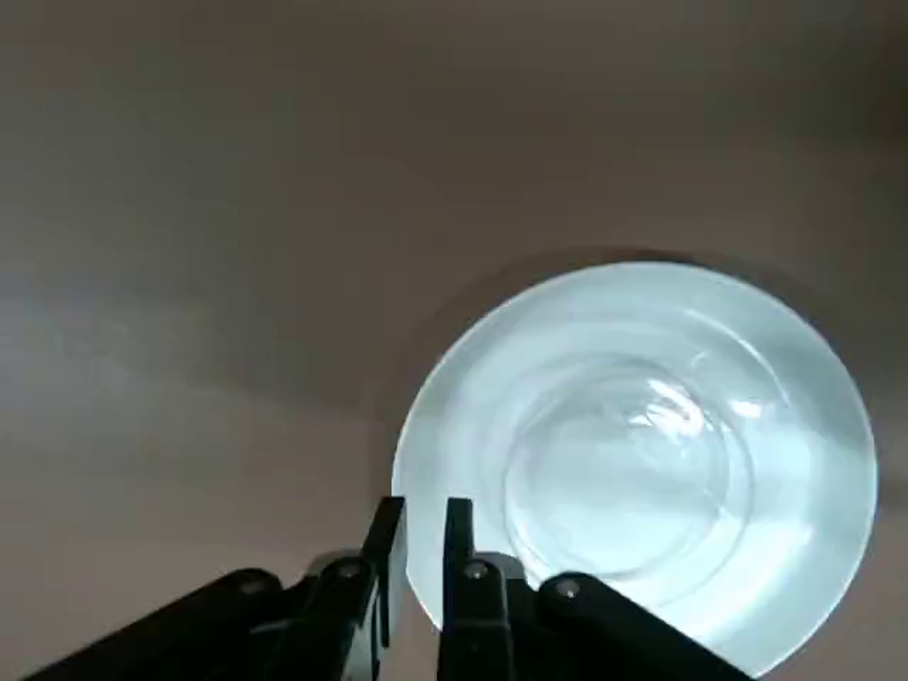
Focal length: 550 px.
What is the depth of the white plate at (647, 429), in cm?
21.2
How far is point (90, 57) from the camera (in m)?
0.206
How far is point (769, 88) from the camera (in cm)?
19.9
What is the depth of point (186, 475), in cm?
23.4
